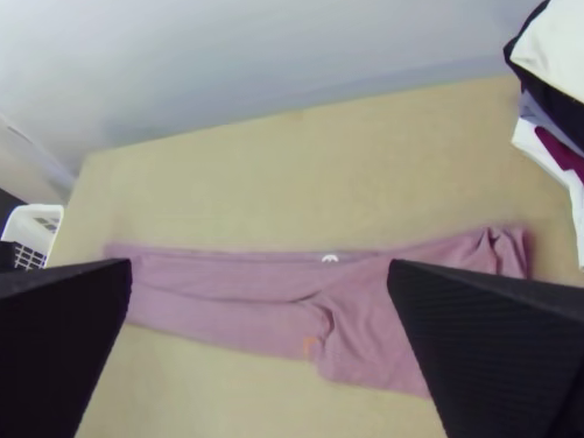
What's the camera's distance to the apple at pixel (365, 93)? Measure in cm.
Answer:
not in frame
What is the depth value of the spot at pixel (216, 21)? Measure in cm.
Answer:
52.9
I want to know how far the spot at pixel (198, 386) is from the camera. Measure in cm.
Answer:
46.3
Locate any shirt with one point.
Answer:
(230, 323)
